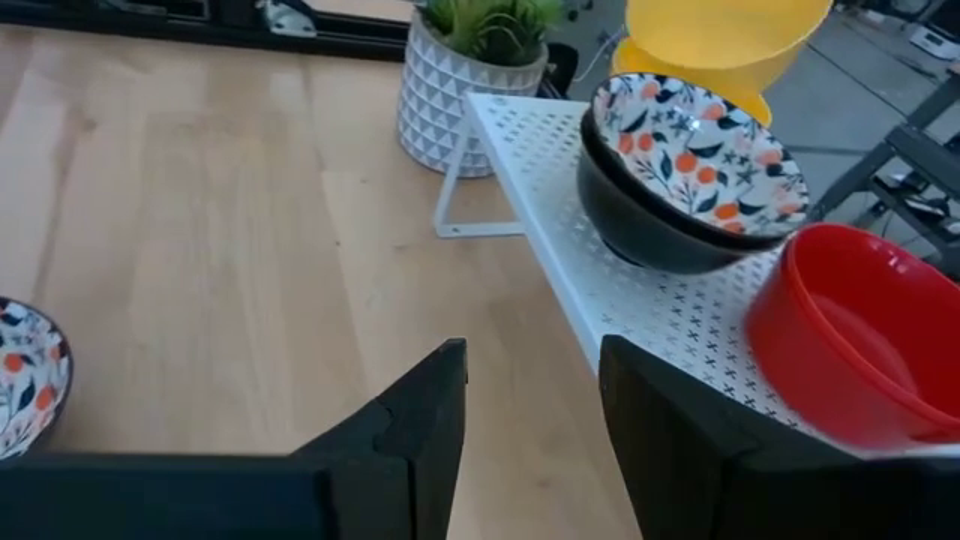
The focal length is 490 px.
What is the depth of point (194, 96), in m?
0.467
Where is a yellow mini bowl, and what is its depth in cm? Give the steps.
Position in the image: (632, 60)
Opposite edges: (614, 54), (768, 107)
Size in the image = √((768 − 614)² + (107 − 54)²) = 163 px
Physical size ≈ 11.5 cm
Distance from the camera = focal length × physical size ÷ size in the image = 490 × 11.5 ÷ 163 = 34.6 cm
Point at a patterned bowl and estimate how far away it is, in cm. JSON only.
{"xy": [701, 158], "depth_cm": 28.9}
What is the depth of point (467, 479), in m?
0.310
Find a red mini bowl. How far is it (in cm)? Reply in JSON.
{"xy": [855, 309], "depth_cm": 28.1}
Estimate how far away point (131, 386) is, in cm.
28.8
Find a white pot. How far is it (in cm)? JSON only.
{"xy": [444, 74], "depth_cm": 42.1}
